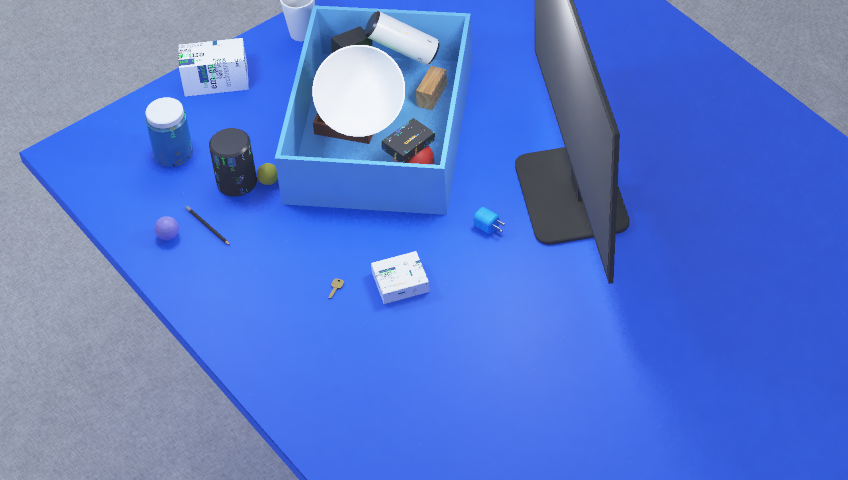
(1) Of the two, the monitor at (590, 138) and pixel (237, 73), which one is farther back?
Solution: Pixel (237, 73)
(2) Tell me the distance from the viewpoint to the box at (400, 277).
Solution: Approx. 315 centimeters
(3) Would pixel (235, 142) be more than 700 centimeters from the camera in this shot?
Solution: No
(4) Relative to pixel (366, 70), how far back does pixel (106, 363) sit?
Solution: Approx. 91 centimeters
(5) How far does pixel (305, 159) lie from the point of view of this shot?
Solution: Approx. 322 centimeters
